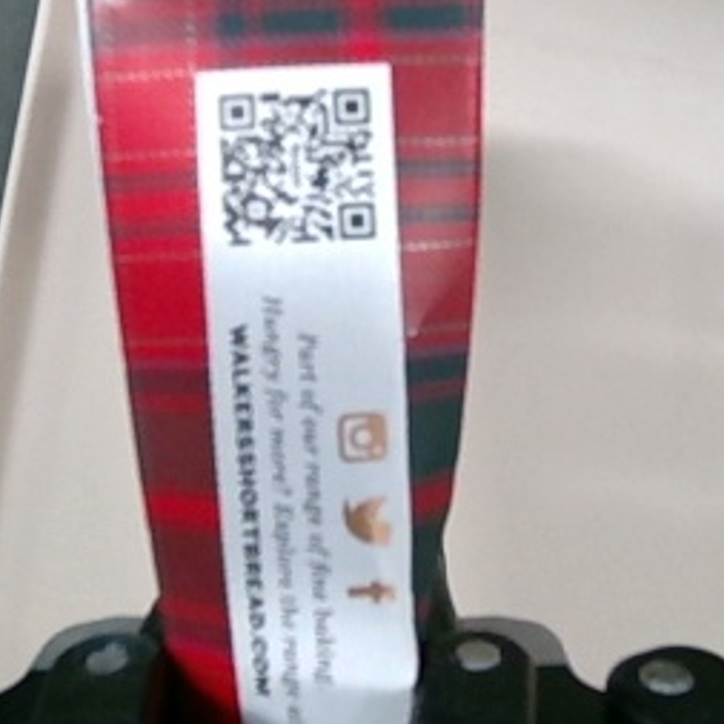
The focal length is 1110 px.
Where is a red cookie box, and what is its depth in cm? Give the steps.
Position in the image: (299, 362)
Edge pixels: (133, 411), (459, 403)
Apparent span = √((459 − 133)² + (411 − 403)²) = 326 px
Real span ≈ 3.3 cm
Distance = focal length × real span ÷ apparent span = 1110 × 3.3 ÷ 326 = 11.2 cm
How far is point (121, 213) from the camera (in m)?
0.108
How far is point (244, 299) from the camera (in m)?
0.108
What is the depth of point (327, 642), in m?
0.113
